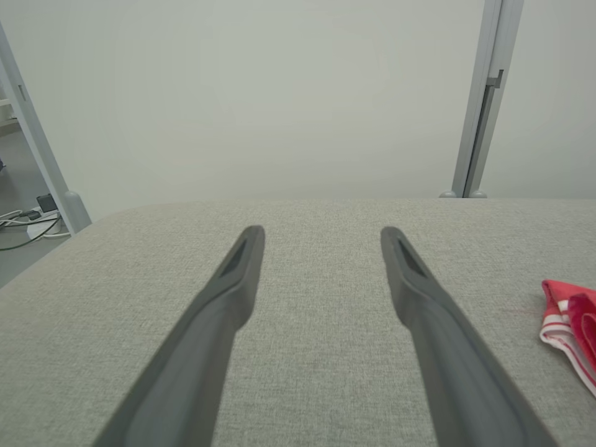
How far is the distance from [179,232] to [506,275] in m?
0.356

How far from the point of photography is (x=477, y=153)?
64.6 cm

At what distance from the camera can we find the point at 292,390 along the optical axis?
7.55 inches

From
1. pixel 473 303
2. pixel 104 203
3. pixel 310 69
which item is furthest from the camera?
pixel 104 203

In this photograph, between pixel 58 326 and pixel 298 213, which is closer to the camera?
pixel 58 326

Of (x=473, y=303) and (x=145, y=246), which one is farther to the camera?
(x=145, y=246)

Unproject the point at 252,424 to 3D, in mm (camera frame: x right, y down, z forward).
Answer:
(-26, 115, 179)

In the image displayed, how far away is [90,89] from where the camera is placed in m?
0.717

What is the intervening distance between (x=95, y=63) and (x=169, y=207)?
0.464m

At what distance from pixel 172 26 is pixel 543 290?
2.457 feet

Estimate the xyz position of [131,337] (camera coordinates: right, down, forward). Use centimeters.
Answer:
(-12.6, 8.7, 24.6)

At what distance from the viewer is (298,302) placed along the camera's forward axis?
0.253m

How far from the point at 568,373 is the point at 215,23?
0.732 metres

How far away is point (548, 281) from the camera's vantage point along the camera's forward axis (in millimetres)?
209

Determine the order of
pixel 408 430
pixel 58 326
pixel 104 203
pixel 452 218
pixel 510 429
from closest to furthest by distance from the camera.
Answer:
1. pixel 510 429
2. pixel 408 430
3. pixel 58 326
4. pixel 452 218
5. pixel 104 203

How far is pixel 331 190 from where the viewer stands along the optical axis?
0.745 metres

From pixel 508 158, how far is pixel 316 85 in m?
0.462

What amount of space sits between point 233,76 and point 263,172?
220mm

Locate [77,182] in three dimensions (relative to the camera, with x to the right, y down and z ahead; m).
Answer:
(-0.595, -0.111, 0.871)

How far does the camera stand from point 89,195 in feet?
2.908

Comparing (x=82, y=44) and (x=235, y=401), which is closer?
(x=235, y=401)

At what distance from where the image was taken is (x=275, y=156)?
724 mm

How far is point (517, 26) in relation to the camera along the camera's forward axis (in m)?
0.504
